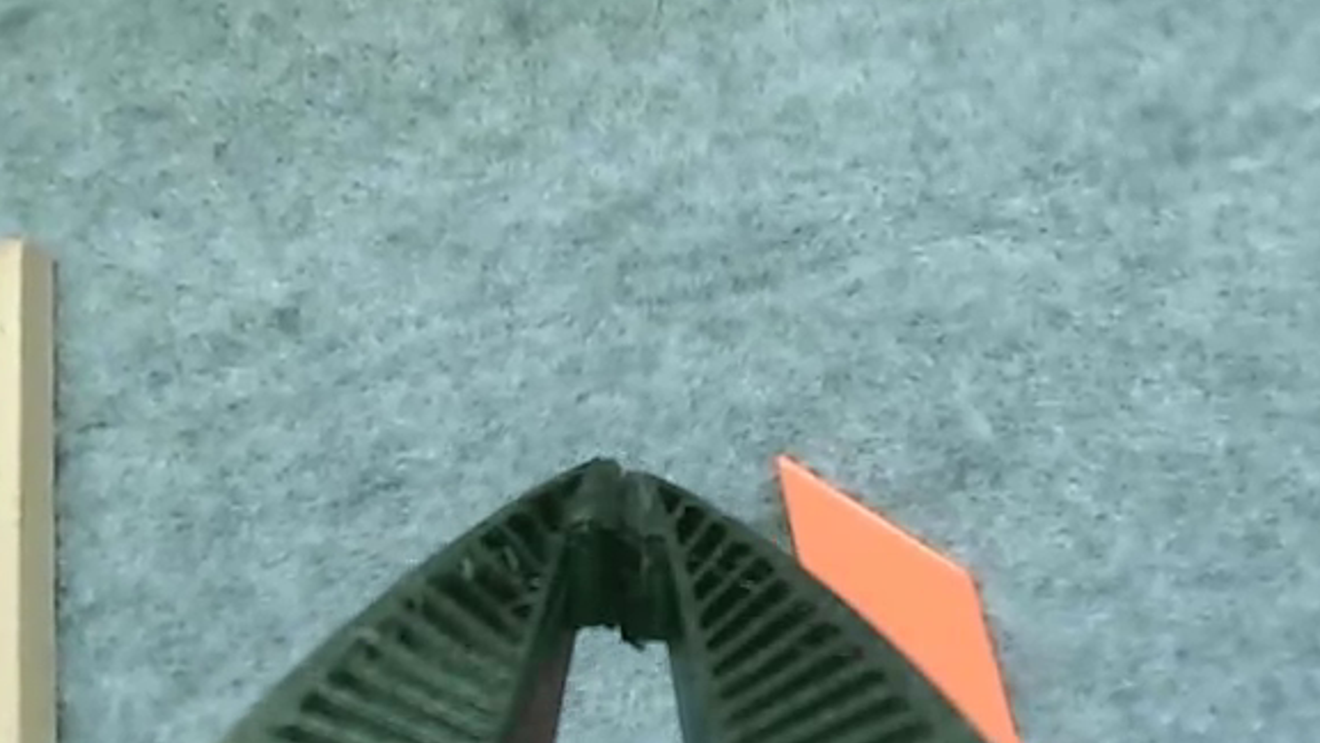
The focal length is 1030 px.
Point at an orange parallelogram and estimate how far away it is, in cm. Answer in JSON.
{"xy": [913, 595], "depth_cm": 15.8}
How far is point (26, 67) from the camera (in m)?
0.20
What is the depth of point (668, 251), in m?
0.18
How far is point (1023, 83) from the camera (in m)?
0.19
